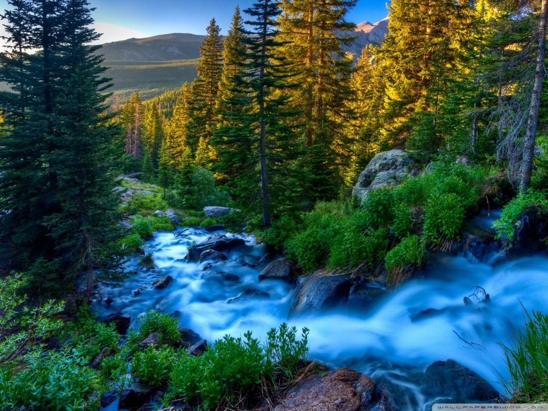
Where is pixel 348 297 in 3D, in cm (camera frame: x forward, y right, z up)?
(777, 203, -252)

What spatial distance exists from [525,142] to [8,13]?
20.7 metres

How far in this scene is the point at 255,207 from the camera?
14125 mm

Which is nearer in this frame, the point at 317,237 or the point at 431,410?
the point at 431,410

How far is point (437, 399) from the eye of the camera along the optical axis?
3.99 metres

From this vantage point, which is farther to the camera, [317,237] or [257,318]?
[317,237]

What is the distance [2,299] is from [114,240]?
6355mm

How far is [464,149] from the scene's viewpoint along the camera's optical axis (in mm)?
12031

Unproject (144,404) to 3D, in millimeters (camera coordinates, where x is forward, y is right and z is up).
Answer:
(5027, -2296, -3532)

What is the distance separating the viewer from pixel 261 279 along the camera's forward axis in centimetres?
1155

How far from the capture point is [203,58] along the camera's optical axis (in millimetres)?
40969

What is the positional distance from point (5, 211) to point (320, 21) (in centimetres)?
2160

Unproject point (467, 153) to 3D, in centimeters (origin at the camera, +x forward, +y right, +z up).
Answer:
(1176, 806, 217)

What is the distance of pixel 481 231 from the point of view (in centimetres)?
733

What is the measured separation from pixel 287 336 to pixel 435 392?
227cm

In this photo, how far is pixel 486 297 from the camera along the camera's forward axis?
603 centimetres

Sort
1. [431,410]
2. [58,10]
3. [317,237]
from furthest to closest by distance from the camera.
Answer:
1. [58,10]
2. [317,237]
3. [431,410]

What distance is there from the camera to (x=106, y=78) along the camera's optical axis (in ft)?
51.7

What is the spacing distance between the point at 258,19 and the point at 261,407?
15285 mm

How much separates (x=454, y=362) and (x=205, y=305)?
26.7ft

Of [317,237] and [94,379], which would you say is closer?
[94,379]

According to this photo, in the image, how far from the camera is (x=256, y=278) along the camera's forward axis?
39.1 ft

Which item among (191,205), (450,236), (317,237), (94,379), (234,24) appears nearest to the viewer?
(94,379)
